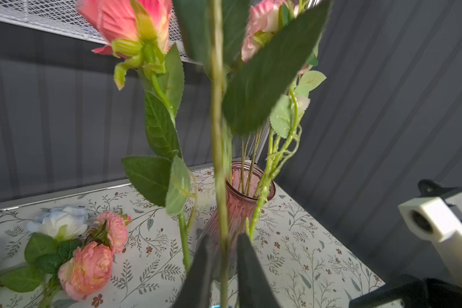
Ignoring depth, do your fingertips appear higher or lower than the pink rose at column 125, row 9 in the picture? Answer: Lower.
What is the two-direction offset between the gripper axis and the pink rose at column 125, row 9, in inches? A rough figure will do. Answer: Left by 3 inches, up by 4 inches.
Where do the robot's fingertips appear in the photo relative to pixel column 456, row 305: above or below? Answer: Above.
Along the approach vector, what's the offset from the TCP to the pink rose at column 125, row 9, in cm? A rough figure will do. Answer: Around 10 centimeters.
